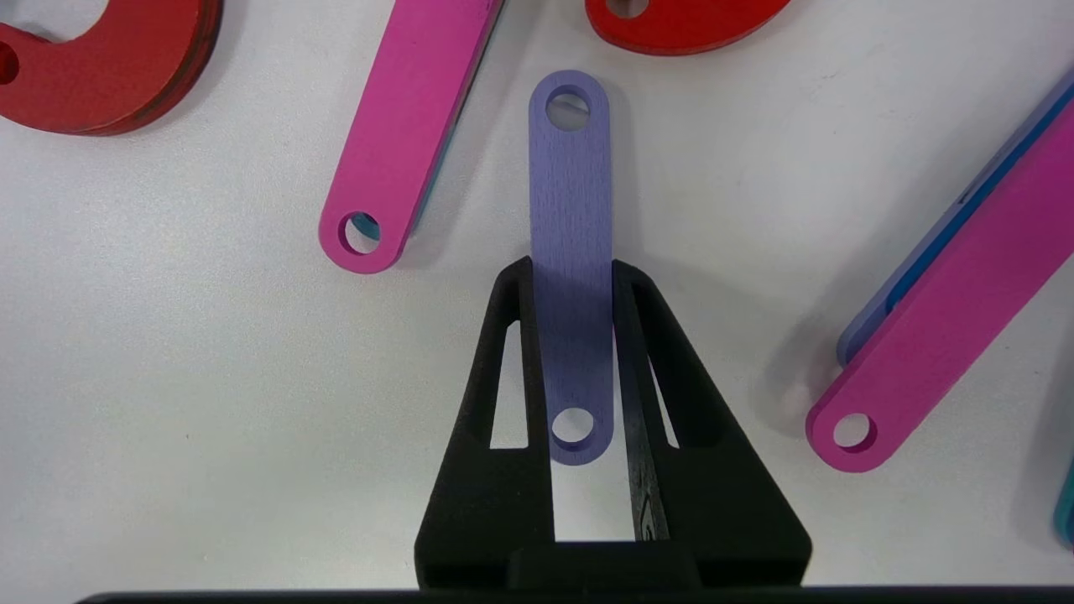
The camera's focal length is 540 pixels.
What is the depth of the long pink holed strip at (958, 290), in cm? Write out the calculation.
True span ≈ 2.1 cm
Opposite edges: (930, 266), (1002, 329)
Span in pixels = √((1002 - 930)² + (329 - 266)²) = 96 px
Distance from the camera = focal length × true span / span in pixels = 540 × 2.1 / 96 = 11.8 cm
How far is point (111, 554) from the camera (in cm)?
15.1
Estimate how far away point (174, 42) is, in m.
0.12
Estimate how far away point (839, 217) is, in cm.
12.8
